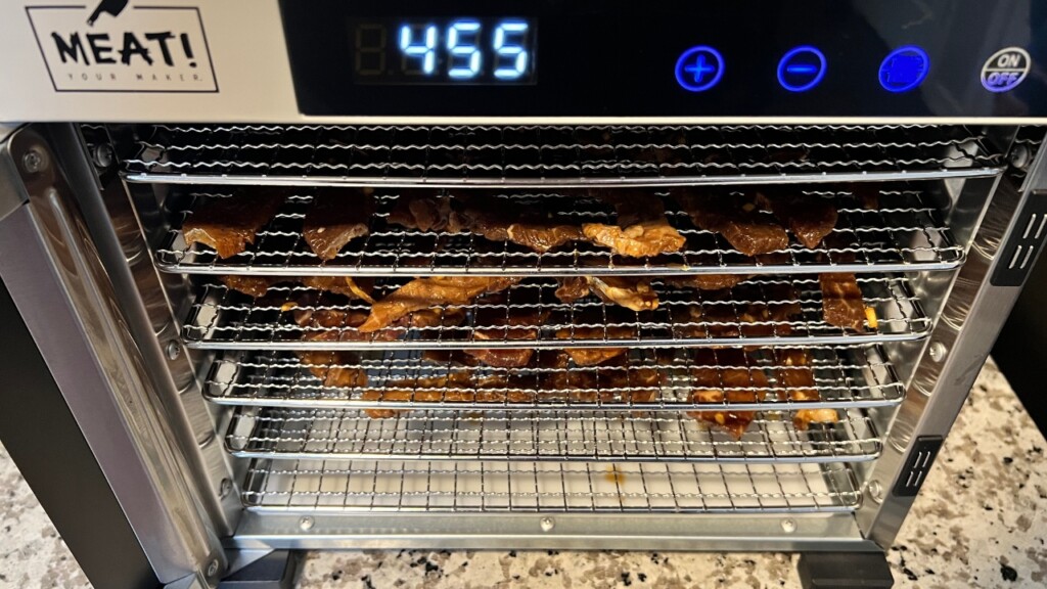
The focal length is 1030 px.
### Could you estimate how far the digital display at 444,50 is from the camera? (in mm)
334mm

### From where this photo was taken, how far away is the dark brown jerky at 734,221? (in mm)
430mm

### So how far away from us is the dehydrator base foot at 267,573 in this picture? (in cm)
48.3cm

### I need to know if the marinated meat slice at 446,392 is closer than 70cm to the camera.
yes

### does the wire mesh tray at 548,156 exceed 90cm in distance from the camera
no

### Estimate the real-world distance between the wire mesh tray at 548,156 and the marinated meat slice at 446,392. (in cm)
13.5cm

